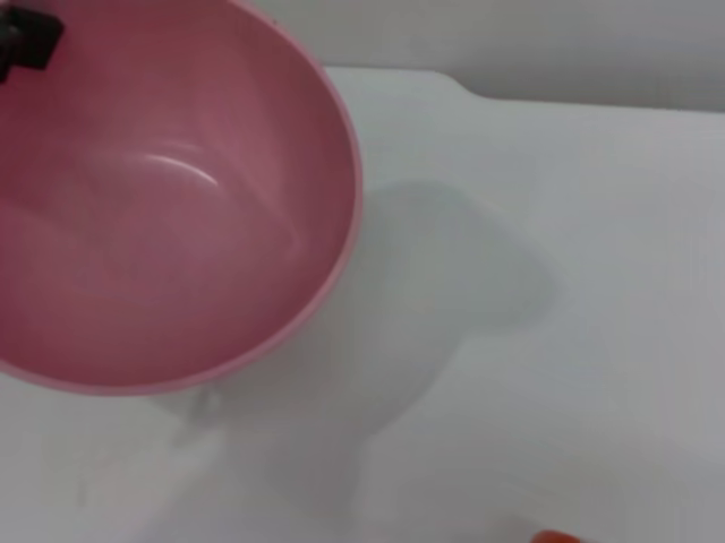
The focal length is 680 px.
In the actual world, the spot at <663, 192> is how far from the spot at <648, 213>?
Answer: 0.6 in
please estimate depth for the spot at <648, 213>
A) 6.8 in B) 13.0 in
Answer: B) 13.0 in
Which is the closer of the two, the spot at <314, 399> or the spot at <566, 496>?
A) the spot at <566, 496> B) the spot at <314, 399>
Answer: A) the spot at <566, 496>
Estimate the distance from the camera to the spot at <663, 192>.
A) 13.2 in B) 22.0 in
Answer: A) 13.2 in
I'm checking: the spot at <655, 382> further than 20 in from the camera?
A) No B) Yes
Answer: A) No
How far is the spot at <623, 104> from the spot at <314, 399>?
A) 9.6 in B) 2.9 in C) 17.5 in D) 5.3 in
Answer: A) 9.6 in
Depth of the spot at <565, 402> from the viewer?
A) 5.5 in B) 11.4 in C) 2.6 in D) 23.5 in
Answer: B) 11.4 in
